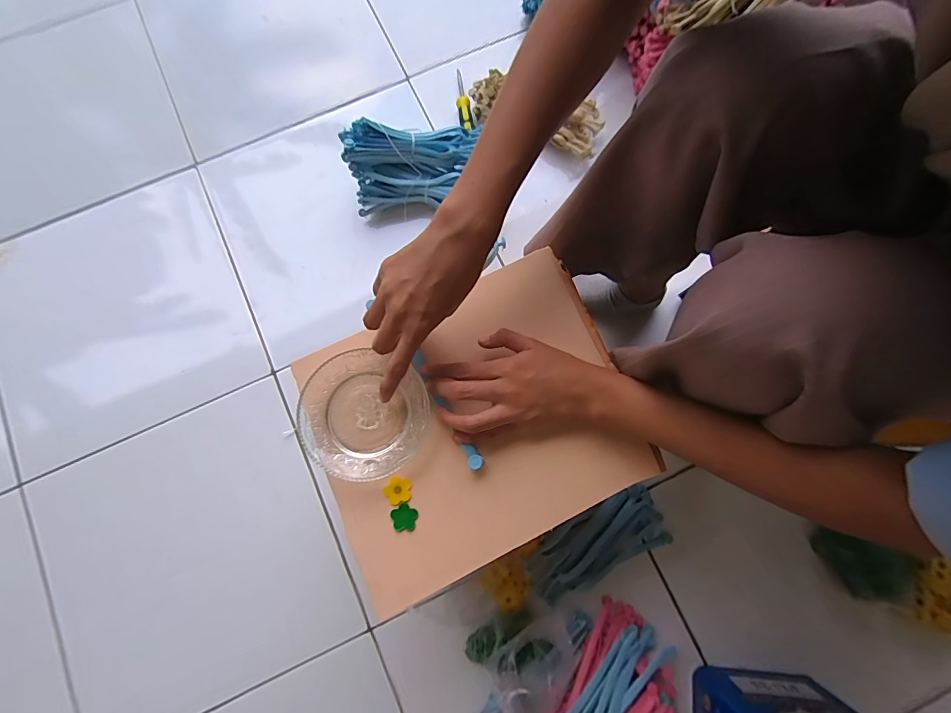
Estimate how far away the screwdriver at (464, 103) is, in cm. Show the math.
Edge pixels: (457, 69), (468, 129)
Physical size across the line of sight: about 10.7 cm
Size in the image = sqrt((468 - 457)^2 + (129 - 69)^2) = 61 px
Focal length: about 410 px
Depth = focal length * physical size / size in the image = 410 * 10.7 / 61 = 71.9 cm
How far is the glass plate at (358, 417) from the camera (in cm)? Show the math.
Edge pixels: (361, 347), (361, 482)
Physical size across the line of sight: about 12.3 cm
Size in the image = 482 - 347 = 135 px
Depth = focal length * physical size / size in the image = 410 * 12.3 / 135 = 37.4 cm
